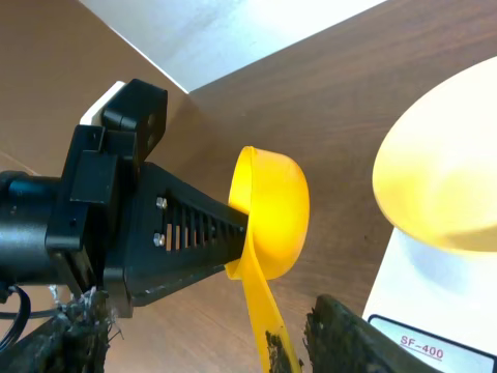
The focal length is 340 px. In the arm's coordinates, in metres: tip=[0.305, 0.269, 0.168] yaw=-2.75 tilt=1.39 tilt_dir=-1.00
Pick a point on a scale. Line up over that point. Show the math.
Scale: pixel (458, 302)
Where the gripper would land: (262, 337)
Offset right in the image ≈ 0.039 m
Offset up in the image ≈ 0.052 m
Image right, in the arm's axes = (cos(yaw), sin(yaw)) = (cos(-2.75), sin(-2.75)) = (-0.924, -0.382)
Image up, in the arm's axes = (-sin(yaw), cos(yaw)) = (0.382, -0.924)
Move = offset right × image right + offset up × image up = 0.039 × (-0.924, -0.382) + 0.052 × (0.382, -0.924) = (-0.016, -0.063) m
New position = tip + move = (0.305, 0.269) + (-0.016, -0.063) = (0.289, 0.206) m
Distance to move = √((-0.016)² + (-0.063)²) = 0.065 m
Lined up to begin with (within 0.02 m)? 0.065 ≥ 0.02, so no
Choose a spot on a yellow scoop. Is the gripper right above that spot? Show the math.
Yellow scoop: pixel (269, 196)
Where the gripper would land: (262, 337)
Offset right in the image ≈ 0.009 m
Offset up in the image ≈ 0.062 m
Image right, in the arm's axes = (cos(yaw), sin(yaw)) = (cos(-2.75), sin(-2.75)) = (-0.924, -0.382)
Image up, in the arm's axes = (-sin(yaw), cos(yaw)) = (0.382, -0.924)
Move = offset right × image right + offset up × image up = 0.009 × (-0.924, -0.382) + 0.062 × (0.382, -0.924) = (0.015, -0.061) m
New position = tip + move = (0.305, 0.269) + (0.015, -0.061) = (0.320, 0.208) m
Distance to move = √(0.015² + (-0.061)²) = 0.063 m
Lined up (within 0.02 m)? 0.063 ≥ 0.02, so no
